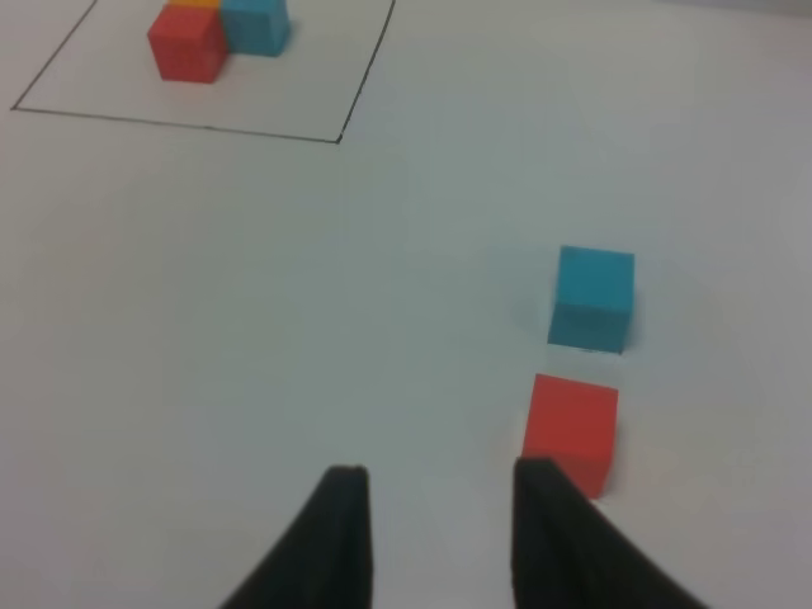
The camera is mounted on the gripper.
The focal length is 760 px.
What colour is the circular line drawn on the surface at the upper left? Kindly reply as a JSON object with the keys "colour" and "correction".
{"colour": "dark", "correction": "The line is not circular; it consists of straight segments that meet at corners."}
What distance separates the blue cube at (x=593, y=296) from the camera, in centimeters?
about 40.3cm
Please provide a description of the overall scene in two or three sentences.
A pale, flat surface holds several coloured blocks, with two dark gripper jaws visible at the bottom of the view. A red block and a teal block lie apart on the right, while a red block, a teal block and a yellow-orange piece are grouped at the upper left. Thin dark lines with straight sides mark out an area around that group.
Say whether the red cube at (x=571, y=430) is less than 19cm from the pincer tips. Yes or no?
no
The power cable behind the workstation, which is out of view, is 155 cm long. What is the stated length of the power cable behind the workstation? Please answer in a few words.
155 cm.
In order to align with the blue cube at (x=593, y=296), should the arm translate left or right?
right
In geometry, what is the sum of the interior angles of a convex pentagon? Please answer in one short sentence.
The interior angles of a convex pentagon sum to 540 degrees.
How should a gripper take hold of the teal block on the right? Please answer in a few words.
Gently, by two opposite sides.
